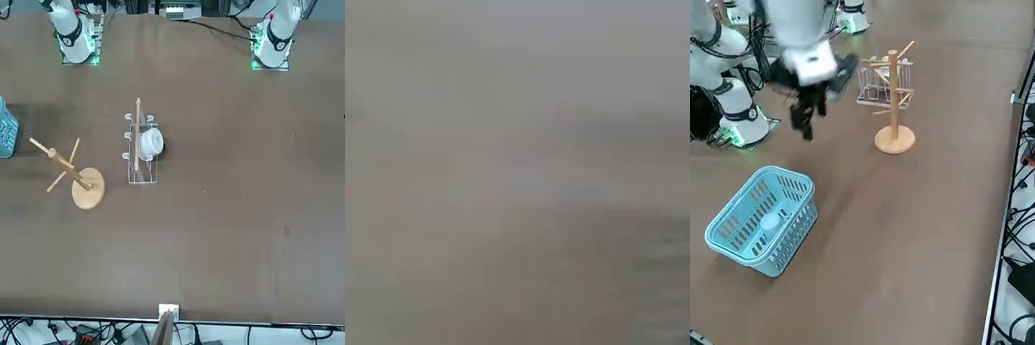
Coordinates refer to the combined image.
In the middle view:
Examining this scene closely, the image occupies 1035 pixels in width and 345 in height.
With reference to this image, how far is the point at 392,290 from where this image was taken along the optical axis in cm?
50.8

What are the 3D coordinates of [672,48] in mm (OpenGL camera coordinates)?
(101, 81, -412)

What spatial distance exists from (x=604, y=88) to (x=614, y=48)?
27mm

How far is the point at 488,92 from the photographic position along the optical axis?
0.451 m

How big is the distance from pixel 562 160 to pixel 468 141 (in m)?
0.067

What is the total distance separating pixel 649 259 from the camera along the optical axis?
0.450 meters

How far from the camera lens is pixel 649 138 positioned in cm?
42.9

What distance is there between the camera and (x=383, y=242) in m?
0.499

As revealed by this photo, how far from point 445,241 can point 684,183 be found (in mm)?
180

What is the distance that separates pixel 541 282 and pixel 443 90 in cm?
15.3

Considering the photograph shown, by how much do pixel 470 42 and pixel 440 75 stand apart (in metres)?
0.031

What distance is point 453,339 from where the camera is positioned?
0.505m

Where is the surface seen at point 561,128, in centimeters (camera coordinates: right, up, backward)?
(3.1, 3.0, -44.4)

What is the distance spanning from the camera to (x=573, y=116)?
440mm

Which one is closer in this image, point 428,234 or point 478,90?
point 478,90

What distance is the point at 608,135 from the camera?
43.6 cm

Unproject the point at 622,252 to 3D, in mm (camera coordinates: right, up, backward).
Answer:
(75, -58, -453)

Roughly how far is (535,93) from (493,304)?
162 millimetres

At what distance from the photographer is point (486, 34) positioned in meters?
0.442
